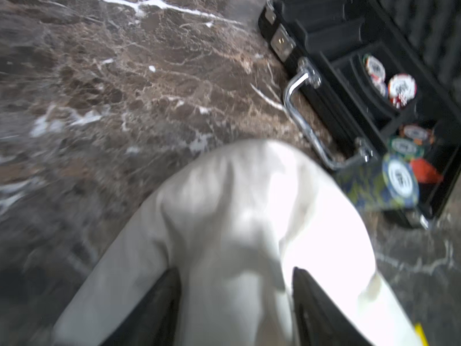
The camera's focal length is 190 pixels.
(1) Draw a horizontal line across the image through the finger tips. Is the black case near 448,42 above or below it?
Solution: above
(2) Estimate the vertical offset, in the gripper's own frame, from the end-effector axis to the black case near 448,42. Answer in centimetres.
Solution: 11.3 up
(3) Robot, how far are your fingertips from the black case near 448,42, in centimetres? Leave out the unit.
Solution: 41.4
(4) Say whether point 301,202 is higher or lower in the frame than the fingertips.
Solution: higher
